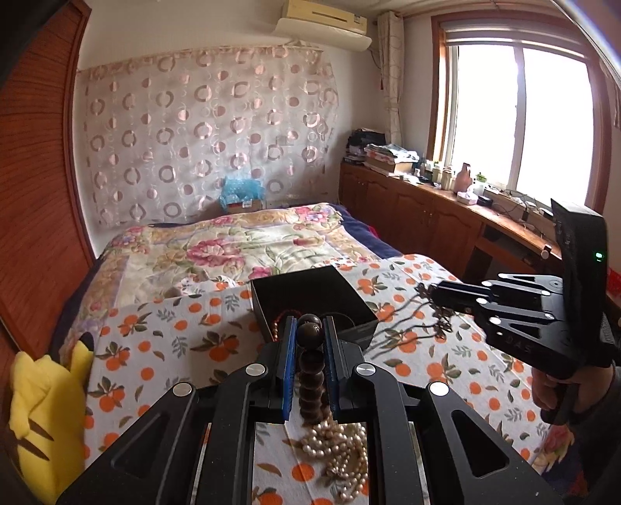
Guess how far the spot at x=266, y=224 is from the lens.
133 cm

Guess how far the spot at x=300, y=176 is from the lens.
210 cm

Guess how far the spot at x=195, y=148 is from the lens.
161 cm

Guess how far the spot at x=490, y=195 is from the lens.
126 cm

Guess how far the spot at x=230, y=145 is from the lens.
175 cm

